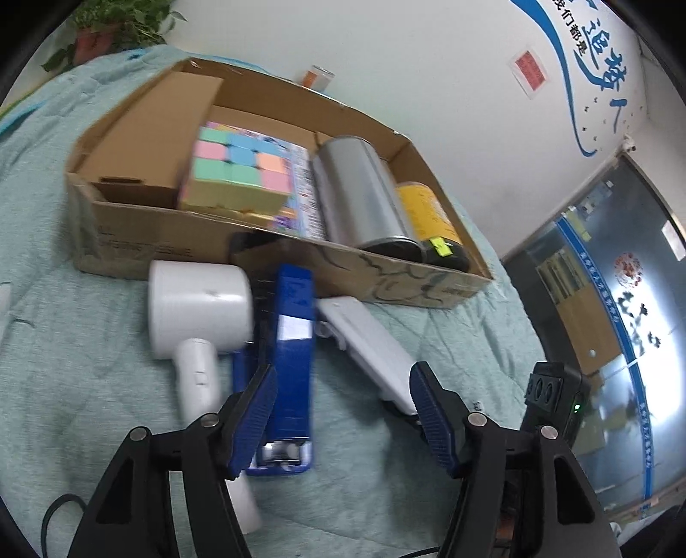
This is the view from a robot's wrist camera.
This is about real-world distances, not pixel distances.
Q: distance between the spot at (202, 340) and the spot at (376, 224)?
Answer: Around 6.2 inches.
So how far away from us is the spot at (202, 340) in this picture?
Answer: Around 5.0 inches.
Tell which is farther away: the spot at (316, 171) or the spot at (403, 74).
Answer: The spot at (403, 74).
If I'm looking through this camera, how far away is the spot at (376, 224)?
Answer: Around 8.3 inches.
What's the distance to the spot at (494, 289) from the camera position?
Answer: Around 20.0 inches.
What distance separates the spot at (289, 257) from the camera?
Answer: Around 6.8 inches.
